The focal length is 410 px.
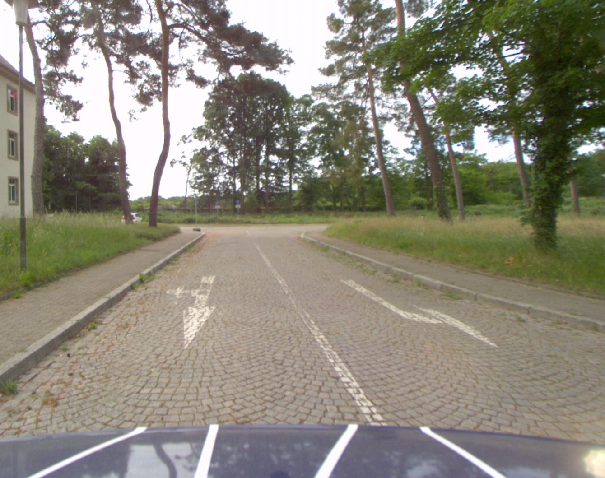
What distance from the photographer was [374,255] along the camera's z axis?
1497 centimetres

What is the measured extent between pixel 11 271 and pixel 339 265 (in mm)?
9160

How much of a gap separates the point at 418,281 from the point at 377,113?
34.0 meters

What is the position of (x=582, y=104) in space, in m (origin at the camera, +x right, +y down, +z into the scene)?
(5.70, -2.86, 10.06)

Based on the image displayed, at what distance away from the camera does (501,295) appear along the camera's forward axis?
8723mm

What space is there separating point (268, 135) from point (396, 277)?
226ft

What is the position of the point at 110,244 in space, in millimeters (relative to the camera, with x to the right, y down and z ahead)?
(-6711, 211, 13260)

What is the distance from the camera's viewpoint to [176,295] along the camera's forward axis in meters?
7.55

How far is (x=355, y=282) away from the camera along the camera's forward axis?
403 inches

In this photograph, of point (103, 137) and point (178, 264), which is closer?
point (178, 264)

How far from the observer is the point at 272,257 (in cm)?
1485

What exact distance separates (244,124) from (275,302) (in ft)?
236

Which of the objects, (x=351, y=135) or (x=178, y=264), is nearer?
(x=178, y=264)

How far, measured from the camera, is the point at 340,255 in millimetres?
16150

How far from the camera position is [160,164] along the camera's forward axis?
23.6 m

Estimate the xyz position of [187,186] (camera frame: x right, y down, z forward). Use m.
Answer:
(-21.95, -9.86, 74.20)

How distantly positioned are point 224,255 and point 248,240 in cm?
702

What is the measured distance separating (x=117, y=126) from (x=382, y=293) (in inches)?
1037

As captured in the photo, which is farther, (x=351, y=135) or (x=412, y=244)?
(x=351, y=135)

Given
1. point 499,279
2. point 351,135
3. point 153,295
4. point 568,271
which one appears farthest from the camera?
point 351,135

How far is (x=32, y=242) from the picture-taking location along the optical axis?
849 centimetres

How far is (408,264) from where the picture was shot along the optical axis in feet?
41.9

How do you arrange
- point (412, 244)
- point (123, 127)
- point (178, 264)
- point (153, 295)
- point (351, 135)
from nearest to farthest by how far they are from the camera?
point (153, 295) < point (178, 264) < point (412, 244) < point (123, 127) < point (351, 135)
